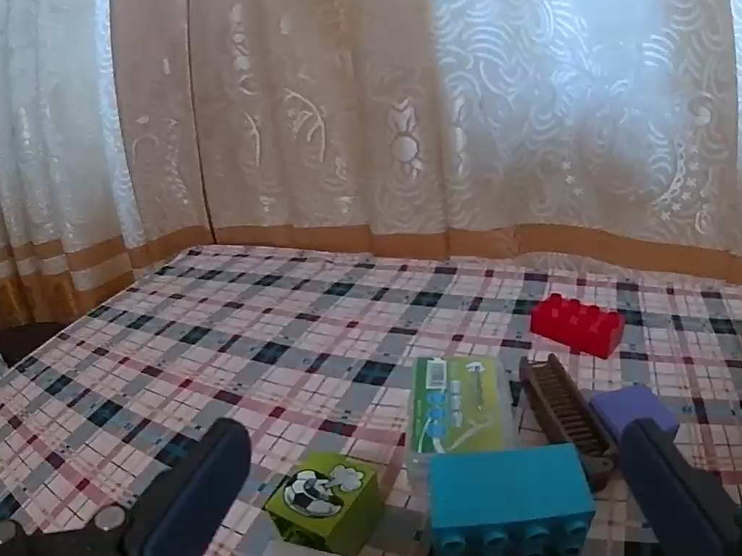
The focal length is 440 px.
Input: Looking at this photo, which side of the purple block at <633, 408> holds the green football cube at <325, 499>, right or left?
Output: left
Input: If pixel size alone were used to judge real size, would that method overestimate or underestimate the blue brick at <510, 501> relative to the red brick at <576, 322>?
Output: overestimate
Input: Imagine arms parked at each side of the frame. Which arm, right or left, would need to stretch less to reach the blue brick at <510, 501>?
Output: right
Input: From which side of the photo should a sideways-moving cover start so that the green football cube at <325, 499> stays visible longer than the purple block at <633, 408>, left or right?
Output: right
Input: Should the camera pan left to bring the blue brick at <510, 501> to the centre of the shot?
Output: no
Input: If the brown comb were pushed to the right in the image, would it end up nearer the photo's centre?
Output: no
